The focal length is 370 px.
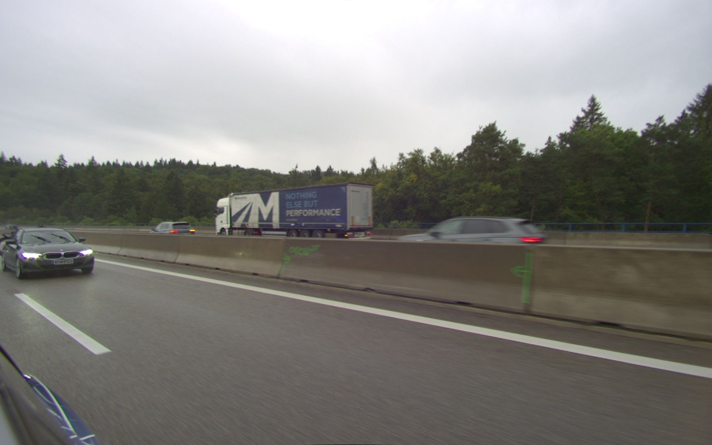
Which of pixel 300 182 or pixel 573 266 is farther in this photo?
pixel 300 182

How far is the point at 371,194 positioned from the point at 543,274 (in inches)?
680

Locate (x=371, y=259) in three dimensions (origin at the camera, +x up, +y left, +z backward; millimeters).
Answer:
(-759, -437, -7549)

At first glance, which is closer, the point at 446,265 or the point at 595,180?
the point at 446,265

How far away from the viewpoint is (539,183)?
39.4 m

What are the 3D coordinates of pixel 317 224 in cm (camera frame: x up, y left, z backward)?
(-20, 225, -2536)

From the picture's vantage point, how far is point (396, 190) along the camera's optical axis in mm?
24239

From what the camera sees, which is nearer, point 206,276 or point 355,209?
point 206,276

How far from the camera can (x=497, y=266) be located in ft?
19.4

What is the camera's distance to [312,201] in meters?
25.8

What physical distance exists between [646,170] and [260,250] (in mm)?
42861

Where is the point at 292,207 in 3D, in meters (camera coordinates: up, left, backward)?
(1.00, 4.28, -27.18)

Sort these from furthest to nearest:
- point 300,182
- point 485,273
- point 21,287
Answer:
point 300,182, point 21,287, point 485,273

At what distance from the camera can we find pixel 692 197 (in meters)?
37.1

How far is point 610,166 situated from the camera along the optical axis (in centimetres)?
3566

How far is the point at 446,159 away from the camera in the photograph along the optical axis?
145 feet

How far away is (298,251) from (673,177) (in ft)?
126

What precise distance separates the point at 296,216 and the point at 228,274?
16.2 m

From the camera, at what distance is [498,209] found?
1370 inches

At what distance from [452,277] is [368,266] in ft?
6.07

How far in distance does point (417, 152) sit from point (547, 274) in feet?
130

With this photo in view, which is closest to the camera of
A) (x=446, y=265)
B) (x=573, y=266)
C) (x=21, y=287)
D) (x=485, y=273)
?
(x=573, y=266)

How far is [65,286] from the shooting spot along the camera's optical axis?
31.0 feet
